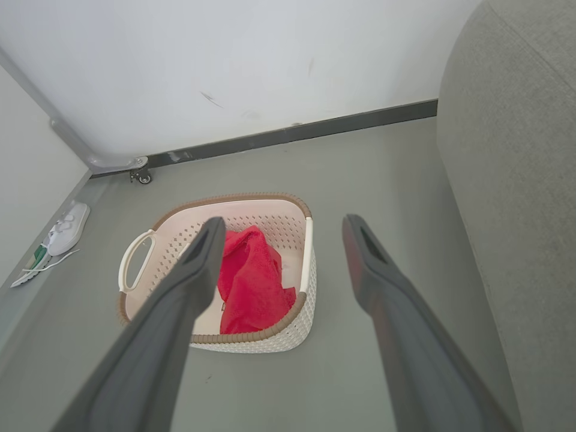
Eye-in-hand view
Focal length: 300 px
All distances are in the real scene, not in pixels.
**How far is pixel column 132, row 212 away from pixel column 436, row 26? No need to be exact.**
Close to 0.82 m.

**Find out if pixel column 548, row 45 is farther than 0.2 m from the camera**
Yes

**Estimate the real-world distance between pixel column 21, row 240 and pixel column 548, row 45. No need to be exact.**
roughly 0.96 m

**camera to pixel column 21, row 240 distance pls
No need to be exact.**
0.65 m, roughly.

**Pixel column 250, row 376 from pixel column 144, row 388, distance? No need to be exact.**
My estimate is 0.46 m.

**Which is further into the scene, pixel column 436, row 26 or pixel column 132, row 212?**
Pixel column 132, row 212 is the farther one.

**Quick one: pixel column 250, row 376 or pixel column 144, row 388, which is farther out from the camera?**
Pixel column 250, row 376 is the farther one.

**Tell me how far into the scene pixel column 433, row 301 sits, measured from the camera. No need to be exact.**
I'd say 0.46 m.

